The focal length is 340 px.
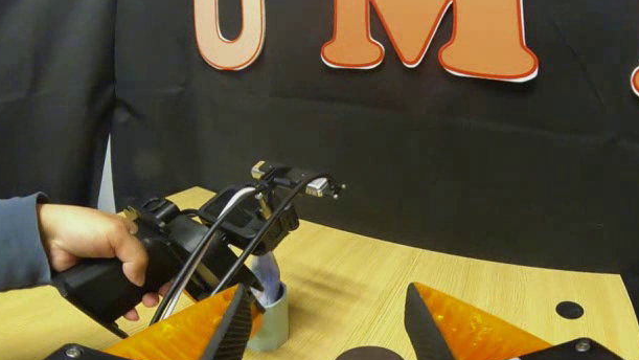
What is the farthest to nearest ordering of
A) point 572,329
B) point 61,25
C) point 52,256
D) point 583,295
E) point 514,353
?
point 61,25
point 583,295
point 572,329
point 52,256
point 514,353

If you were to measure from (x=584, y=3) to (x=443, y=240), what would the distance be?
1.694 ft

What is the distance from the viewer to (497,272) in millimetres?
509

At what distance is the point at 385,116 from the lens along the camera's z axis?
55.5cm

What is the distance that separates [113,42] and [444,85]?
91.7 centimetres

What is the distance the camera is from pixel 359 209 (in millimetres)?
654

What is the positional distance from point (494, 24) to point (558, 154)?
0.795 ft

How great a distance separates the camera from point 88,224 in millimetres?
182

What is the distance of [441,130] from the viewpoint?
50.9cm

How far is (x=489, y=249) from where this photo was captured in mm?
539

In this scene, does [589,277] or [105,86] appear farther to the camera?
[105,86]

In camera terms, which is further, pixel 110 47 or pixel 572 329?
pixel 110 47

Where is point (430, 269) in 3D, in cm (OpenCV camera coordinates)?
(18.9, 17.8, 53.6)

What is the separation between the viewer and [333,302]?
45.1 centimetres

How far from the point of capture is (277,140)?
70.3cm

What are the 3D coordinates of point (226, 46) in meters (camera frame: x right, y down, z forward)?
(-0.217, -0.344, 0.691)

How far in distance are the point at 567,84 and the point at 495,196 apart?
0.777 feet

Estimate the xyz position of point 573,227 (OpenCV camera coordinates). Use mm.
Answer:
(423, 104, 436)

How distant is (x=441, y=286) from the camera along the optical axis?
48.6 cm

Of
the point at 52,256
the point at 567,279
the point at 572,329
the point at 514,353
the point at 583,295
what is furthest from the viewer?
the point at 567,279

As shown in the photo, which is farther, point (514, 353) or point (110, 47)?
point (110, 47)

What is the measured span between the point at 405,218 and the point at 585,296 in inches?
15.19

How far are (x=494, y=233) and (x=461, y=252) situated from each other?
0.077 m
